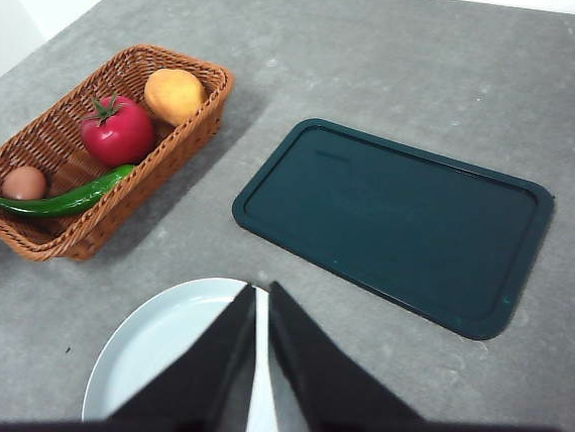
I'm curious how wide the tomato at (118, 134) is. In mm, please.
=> About 77 millimetres across.
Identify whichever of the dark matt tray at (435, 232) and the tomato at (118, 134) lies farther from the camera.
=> The farther one is the tomato.
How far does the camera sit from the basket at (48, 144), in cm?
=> Close to 55.0 centimetres.
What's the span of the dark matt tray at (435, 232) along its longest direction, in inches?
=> I'd say 10.4 inches.
